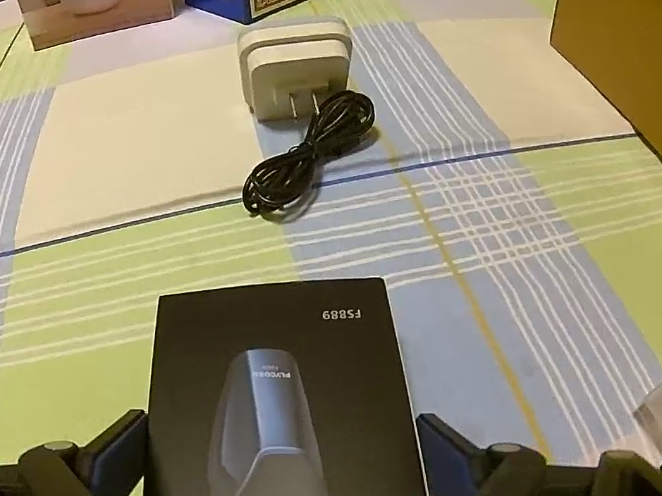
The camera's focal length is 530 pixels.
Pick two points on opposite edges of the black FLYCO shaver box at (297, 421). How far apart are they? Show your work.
True size ≈ 7.6 cm
Edge pixels: (150, 413), (413, 428)
Apparent size = √((413 - 150)² + (428 - 413)²) = 263 px
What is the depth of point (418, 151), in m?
0.287
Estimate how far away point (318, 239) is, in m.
0.253
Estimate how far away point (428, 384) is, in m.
0.203
